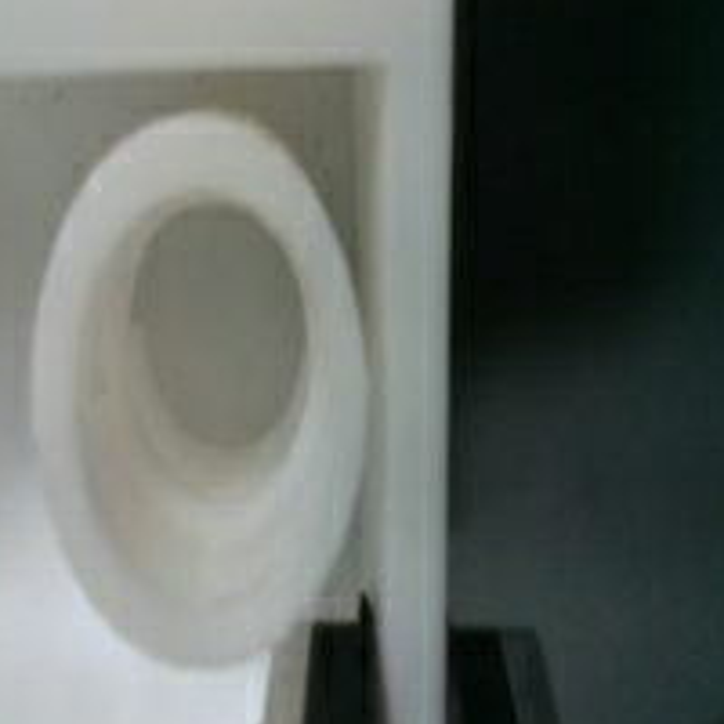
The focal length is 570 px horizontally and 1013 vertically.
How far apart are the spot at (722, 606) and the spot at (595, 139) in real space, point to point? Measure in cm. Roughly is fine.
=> approximately 6 cm
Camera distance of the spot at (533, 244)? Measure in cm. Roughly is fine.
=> approximately 9 cm
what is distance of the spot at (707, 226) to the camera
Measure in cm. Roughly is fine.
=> approximately 10 cm
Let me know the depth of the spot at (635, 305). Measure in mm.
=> approximately 98 mm
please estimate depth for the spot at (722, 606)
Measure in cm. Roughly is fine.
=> approximately 11 cm
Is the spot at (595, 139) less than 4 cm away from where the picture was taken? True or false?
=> false
